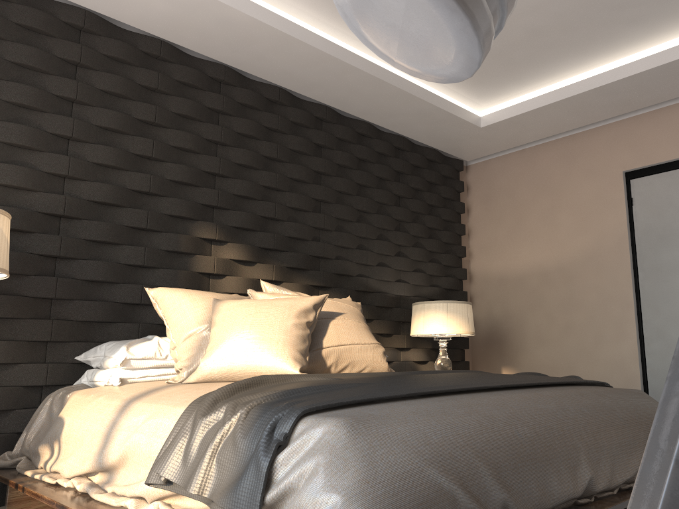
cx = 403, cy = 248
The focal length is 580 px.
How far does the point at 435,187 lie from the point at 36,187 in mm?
3037

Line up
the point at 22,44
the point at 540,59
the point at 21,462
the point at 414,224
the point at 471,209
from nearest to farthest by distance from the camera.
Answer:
the point at 21,462
the point at 22,44
the point at 540,59
the point at 414,224
the point at 471,209

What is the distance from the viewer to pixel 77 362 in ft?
9.08

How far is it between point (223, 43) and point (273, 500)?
279cm

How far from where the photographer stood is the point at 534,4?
332 centimetres

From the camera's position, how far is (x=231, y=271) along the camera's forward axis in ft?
11.3

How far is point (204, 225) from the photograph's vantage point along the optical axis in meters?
3.35

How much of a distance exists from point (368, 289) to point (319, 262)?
44cm

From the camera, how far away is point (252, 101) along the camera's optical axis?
369 centimetres

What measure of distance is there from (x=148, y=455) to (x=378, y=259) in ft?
8.85

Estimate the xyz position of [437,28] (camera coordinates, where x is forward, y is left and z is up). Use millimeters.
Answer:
(206, -12, 78)

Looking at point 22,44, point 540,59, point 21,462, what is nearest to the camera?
point 21,462

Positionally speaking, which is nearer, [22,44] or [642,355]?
[22,44]

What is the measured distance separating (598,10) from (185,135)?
8.14 feet

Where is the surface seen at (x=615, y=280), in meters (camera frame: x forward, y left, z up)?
(4.33, -1.57, -0.23)

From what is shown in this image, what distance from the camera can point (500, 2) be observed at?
8.2 inches

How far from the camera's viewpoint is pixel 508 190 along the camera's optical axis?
16.8ft

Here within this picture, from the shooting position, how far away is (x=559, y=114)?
4.37m

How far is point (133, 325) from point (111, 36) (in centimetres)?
155

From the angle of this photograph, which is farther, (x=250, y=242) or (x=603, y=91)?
(x=603, y=91)

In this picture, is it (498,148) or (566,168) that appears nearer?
(566,168)

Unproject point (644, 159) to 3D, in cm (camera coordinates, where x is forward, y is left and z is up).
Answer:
(429, -178, 66)

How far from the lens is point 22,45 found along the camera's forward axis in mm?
2774
